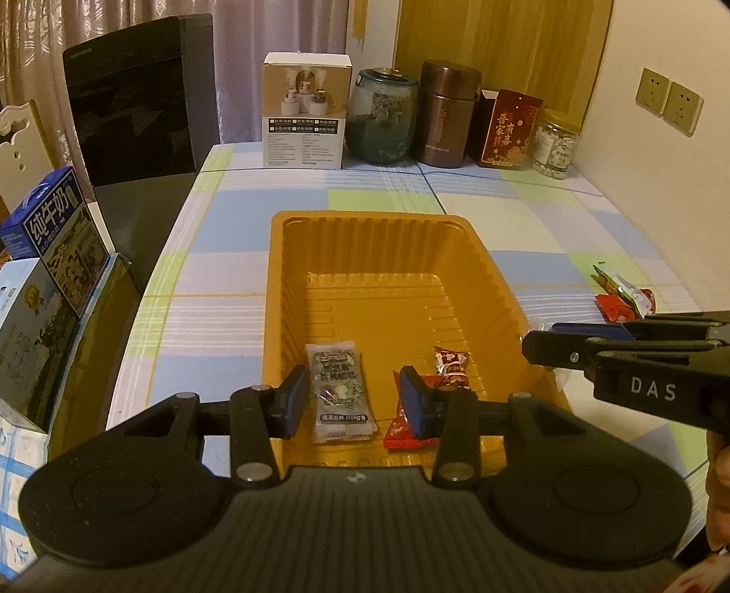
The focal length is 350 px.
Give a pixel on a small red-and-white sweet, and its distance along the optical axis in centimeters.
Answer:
(452,367), 29.6 centimeters

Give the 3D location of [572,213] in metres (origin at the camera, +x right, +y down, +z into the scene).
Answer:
(0.394, -0.156, 0.558)

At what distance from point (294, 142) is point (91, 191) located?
0.653 m

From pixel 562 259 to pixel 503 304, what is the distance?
0.774ft

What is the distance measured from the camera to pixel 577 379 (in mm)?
306

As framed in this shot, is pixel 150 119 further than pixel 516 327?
Yes

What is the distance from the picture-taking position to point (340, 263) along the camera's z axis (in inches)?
14.58

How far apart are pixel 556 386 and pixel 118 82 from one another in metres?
0.888

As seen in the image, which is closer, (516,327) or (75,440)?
(516,327)

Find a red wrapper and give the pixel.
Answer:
(402, 429)

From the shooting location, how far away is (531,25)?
0.483 meters

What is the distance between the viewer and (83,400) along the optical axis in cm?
54.2

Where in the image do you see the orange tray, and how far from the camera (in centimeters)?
(365, 237), 36.0 centimeters

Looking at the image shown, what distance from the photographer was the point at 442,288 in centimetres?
38.3

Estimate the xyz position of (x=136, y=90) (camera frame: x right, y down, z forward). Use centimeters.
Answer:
(-48.3, -43.5, 51.5)

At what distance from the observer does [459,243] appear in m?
0.367

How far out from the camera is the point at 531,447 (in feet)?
0.215

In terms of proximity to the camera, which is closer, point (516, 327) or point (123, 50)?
point (516, 327)

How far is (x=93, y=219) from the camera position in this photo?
27.58 inches

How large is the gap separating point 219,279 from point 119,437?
0.314 m
